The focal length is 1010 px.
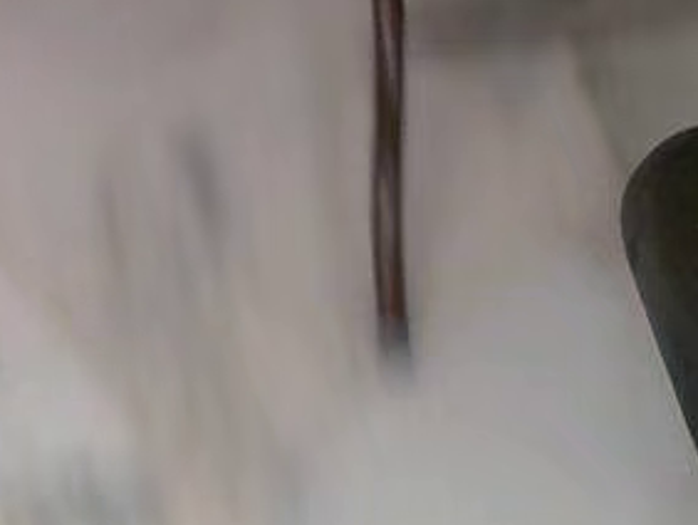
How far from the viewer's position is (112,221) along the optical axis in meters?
0.784

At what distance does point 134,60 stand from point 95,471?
329 mm

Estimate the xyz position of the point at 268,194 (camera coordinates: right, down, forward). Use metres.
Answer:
(-0.062, -0.053, 0.773)

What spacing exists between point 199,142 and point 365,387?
0.232m

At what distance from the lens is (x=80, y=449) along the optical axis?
73.4 centimetres

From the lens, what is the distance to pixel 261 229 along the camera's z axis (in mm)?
765

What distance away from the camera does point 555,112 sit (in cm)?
79.0

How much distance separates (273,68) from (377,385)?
26.4 cm

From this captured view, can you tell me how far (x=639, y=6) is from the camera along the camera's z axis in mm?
809

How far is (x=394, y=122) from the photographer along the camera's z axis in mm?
763

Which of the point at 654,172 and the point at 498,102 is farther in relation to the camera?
the point at 498,102

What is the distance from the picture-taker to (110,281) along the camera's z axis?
769 millimetres

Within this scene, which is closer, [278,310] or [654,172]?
[654,172]

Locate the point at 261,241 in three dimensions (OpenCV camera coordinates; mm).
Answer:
(-66, -17, 761)

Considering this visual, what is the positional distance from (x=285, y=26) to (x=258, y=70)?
4.5cm

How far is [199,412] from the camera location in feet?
2.398

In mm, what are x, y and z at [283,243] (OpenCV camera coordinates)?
(-49, -15, 759)

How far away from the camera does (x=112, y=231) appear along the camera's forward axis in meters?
0.782

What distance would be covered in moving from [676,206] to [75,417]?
694 millimetres

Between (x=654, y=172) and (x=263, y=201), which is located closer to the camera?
(x=654, y=172)

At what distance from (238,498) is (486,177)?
0.960ft
